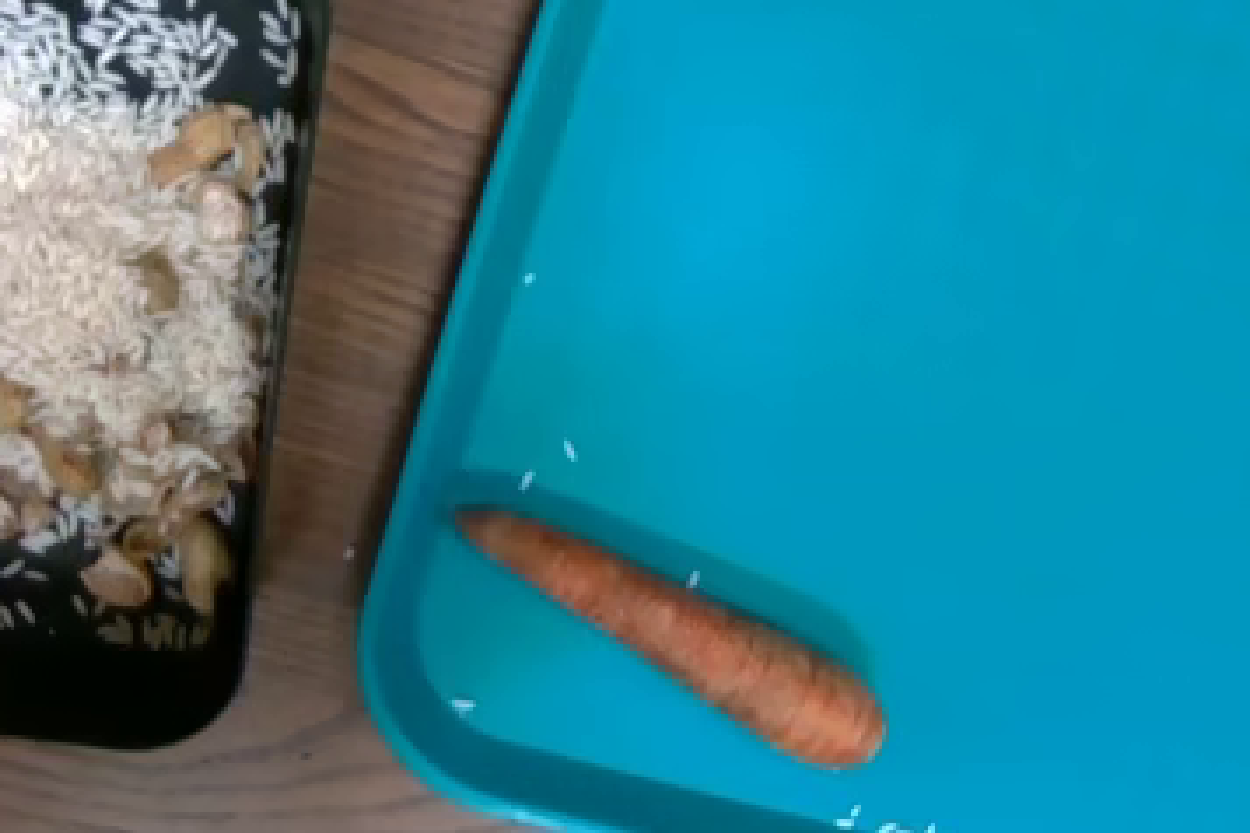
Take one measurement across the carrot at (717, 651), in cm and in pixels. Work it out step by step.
Real size ≈ 11.8 cm
Edge pixels: (484, 512), (878, 748)
Apparent size = √((878 - 484)² + (748 - 512)²) = 459 px
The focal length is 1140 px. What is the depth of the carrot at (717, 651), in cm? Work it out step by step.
Depth = focal length · real size / apparent size = 1140 · 11.8 / 459 = 29.3 cm
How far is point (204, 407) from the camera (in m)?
0.27
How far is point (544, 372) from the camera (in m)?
0.29
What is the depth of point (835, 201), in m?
0.28
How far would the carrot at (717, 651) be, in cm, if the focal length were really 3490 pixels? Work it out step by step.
Depth = focal length · real size / apparent size = 3490 · 11.8 / 459 = 89.7 cm
